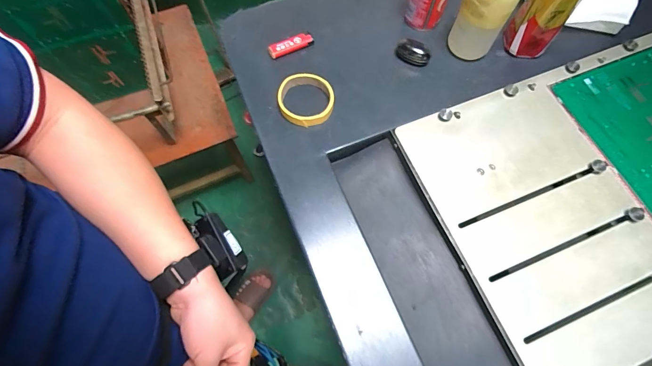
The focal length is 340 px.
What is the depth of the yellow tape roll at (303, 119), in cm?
54.9
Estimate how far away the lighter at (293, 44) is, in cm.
59.2
